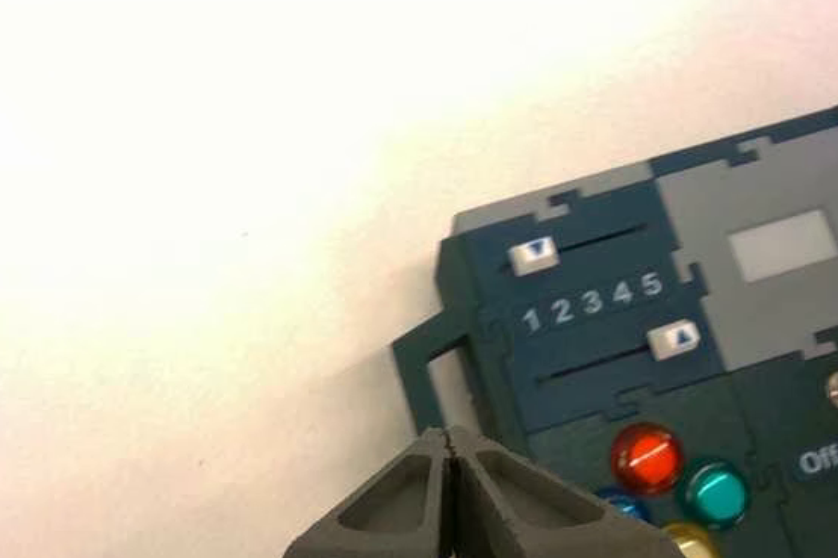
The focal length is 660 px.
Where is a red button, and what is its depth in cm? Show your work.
Position in the image: (643, 451)
Edge pixels: (611, 458), (682, 458)
Apparent size = 682 - 611 = 71 px
True size ~ 3.1 cm
Depth = focal length * true size / apparent size = 660 * 3.1 / 71 = 28.8 cm
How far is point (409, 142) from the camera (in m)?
0.414
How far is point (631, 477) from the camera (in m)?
0.290
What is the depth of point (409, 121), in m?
0.417
